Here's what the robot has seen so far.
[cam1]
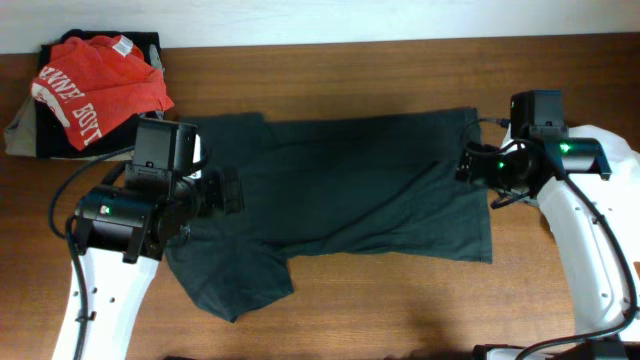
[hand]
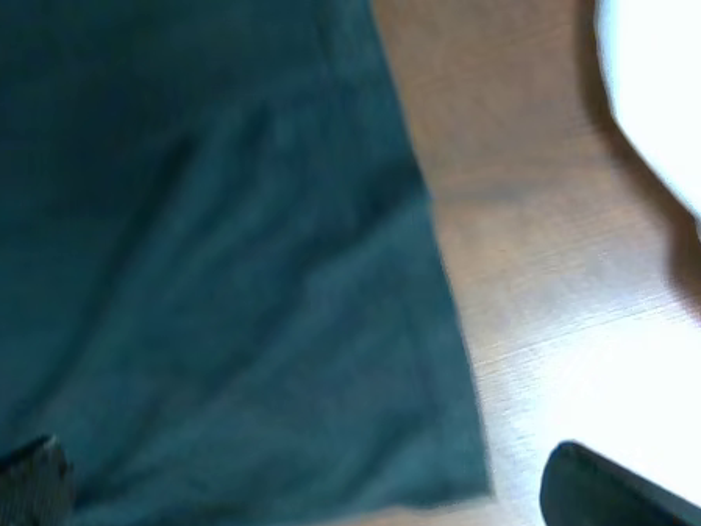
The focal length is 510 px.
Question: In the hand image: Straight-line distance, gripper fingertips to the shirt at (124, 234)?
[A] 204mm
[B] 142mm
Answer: A

